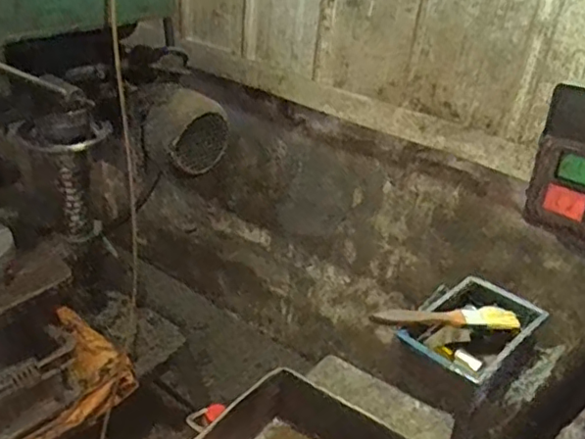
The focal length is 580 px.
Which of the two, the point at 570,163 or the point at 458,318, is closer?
the point at 570,163

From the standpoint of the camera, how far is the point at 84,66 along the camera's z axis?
106.5 cm

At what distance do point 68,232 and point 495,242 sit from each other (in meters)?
0.971

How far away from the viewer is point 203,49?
171.0cm

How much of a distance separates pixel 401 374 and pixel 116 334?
0.855 metres

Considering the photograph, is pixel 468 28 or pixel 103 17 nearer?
pixel 103 17

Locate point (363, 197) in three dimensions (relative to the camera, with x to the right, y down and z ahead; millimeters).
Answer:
(193, -60, 1601)

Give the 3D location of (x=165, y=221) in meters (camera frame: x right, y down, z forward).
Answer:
(-0.487, 0.009, 2.212)

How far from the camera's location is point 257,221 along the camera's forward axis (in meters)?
1.913

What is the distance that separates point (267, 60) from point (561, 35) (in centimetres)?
75.1

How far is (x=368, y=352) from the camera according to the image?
5.901 ft

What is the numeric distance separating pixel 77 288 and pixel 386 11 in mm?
944

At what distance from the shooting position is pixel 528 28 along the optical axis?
1129 millimetres

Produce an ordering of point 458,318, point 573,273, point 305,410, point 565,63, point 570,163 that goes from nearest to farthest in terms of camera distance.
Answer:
point 570,163 < point 458,318 < point 305,410 < point 565,63 < point 573,273

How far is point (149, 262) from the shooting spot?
2208mm

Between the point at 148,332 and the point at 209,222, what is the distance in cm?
62.2

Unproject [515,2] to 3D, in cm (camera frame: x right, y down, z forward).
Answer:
(43.0, -41.8, 113.4)

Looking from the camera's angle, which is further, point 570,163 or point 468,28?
point 468,28

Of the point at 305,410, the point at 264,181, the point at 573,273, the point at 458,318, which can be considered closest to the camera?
the point at 458,318

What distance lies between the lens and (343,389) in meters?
1.107

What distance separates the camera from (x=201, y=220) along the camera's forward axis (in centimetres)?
207.2

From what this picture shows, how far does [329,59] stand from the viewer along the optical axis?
4.745 feet

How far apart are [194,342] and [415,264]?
85.1cm
